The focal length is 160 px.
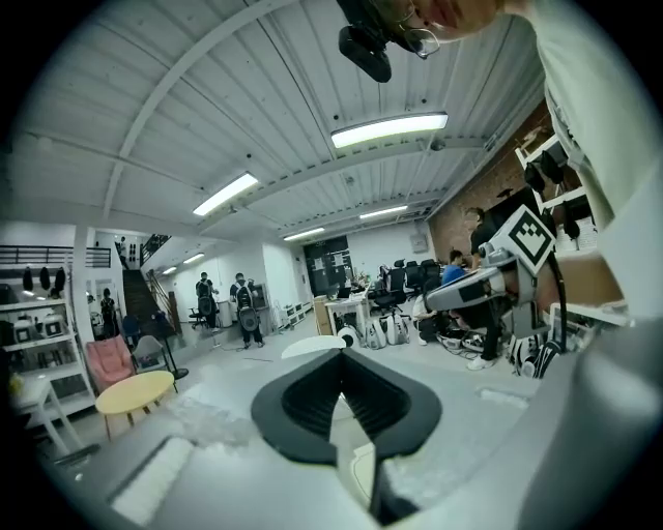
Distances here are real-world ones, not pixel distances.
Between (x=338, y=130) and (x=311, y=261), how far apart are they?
142.39 inches

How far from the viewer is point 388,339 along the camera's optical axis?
2102 mm

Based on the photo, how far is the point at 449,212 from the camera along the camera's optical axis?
328.4cm

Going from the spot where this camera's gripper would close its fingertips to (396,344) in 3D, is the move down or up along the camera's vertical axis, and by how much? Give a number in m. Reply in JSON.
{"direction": "down", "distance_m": 1.067}

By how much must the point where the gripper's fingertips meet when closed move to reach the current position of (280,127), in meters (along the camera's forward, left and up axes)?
(1.204, 0.606, 1.579)

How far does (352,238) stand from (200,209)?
12.102 feet

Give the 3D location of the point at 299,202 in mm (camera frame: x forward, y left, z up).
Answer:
(3087, 737, 1369)

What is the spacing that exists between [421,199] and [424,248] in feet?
4.765

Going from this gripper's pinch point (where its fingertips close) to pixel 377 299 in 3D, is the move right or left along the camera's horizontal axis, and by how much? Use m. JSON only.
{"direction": "right", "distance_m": 0.836}

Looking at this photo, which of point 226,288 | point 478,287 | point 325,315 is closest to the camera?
point 478,287

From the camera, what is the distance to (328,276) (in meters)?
4.465

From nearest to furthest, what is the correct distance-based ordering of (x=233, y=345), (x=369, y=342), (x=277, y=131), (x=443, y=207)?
1. (x=277, y=131)
2. (x=369, y=342)
3. (x=233, y=345)
4. (x=443, y=207)

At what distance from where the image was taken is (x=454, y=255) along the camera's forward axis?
2105mm

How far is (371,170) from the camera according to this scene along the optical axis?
93.90 inches

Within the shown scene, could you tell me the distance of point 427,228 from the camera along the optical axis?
415.5 centimetres

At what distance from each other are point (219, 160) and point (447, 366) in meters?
3.567

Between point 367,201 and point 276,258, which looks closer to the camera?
point 367,201

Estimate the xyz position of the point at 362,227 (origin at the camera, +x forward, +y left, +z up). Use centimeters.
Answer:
(426.4, -75.0, 113.5)

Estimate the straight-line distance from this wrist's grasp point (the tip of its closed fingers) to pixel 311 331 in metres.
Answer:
3.585

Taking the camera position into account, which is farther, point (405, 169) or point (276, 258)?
point (276, 258)

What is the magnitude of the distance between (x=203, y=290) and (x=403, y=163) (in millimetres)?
5148

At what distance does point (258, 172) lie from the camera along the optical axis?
6.348 feet

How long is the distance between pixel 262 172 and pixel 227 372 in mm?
3065

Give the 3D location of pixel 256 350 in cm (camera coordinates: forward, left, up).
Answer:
(266.5, 154.0, -162.2)

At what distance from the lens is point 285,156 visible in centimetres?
178.4

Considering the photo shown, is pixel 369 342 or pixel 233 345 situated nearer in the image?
pixel 369 342

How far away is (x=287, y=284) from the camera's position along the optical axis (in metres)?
4.442
